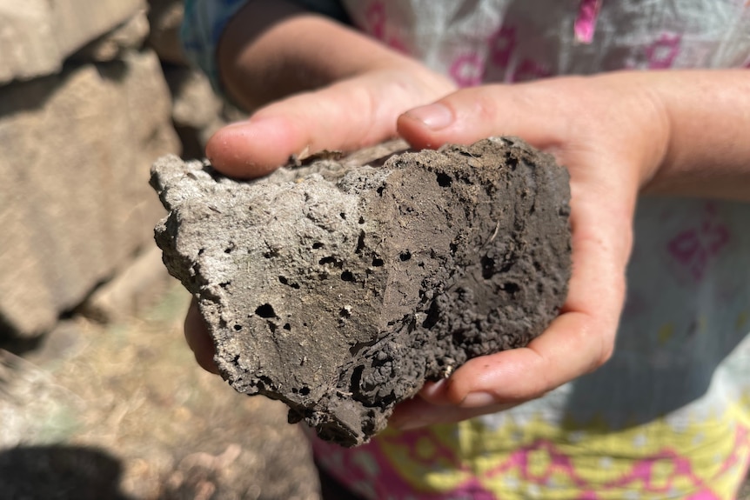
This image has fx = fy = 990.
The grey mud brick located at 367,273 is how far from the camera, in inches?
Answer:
14.8 in
